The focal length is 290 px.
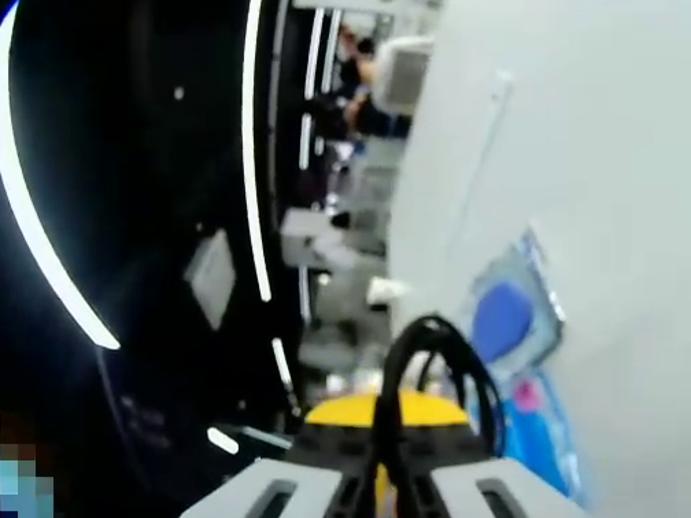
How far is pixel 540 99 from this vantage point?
21.4 centimetres

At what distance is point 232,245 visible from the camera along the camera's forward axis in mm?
3838

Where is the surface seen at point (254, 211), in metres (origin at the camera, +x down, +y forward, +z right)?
(-0.699, 4.169, -1.369)

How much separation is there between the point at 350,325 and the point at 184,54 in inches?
191.57

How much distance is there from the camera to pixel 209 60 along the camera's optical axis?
257.8cm

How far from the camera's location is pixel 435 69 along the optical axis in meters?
0.637

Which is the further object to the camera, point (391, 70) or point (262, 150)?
point (262, 150)

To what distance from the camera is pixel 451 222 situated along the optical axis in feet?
1.530

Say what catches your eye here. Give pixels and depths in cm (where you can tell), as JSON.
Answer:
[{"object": "table", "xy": [643, 204]}, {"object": "blue-and-white packet", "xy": [499, 321], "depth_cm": 25.6}]

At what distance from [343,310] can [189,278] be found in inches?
114.13

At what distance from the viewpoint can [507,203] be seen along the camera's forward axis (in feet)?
0.933

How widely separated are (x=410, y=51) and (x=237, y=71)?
289.5cm

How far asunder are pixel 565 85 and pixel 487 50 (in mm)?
234

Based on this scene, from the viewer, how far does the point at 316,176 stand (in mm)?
4432

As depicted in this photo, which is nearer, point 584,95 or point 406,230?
point 584,95

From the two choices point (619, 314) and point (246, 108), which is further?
point (246, 108)

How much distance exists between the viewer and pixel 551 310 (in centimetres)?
18.1

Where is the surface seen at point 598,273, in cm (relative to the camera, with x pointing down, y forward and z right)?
(0.9, 14.5, 17.2)
